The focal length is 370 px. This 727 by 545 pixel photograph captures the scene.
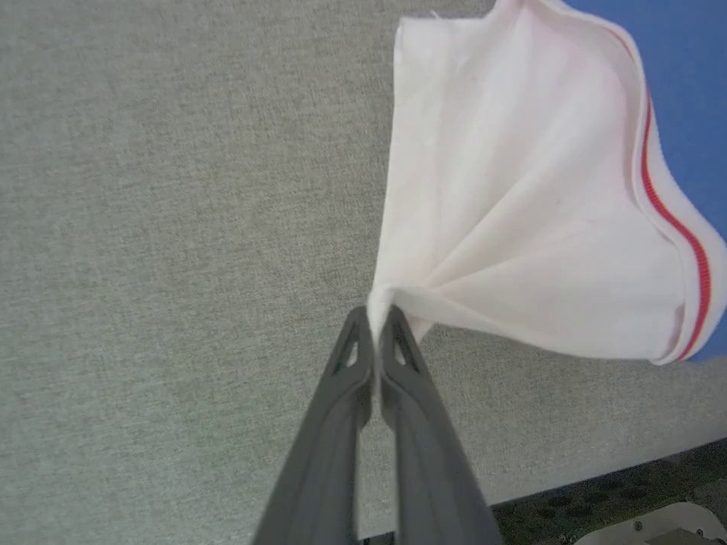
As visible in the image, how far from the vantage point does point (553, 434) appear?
13.2 centimetres

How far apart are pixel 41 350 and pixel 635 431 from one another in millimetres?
222

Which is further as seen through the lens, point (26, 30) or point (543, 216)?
point (26, 30)

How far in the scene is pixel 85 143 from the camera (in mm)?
144

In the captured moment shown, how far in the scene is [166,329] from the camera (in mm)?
135

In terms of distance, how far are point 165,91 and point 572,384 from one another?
19.1cm

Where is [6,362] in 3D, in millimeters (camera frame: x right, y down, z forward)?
(-126, 32, 133)

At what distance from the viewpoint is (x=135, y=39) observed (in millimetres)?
151

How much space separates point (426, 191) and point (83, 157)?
127 millimetres

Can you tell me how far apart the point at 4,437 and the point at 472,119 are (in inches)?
7.97

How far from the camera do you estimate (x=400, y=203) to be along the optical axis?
13.0cm

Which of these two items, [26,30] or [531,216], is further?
[26,30]

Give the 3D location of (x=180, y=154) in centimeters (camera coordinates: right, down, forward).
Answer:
(-6.7, -4.3, 14.3)

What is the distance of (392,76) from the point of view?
0.15 metres

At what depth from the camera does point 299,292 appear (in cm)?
13.7

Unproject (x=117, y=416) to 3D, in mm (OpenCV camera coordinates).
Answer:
(-86, 51, 132)

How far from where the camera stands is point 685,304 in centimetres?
12.3

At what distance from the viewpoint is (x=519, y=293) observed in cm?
12.5

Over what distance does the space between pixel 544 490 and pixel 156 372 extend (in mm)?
148

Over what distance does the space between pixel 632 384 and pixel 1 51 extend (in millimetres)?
284

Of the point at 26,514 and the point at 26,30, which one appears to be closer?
the point at 26,514
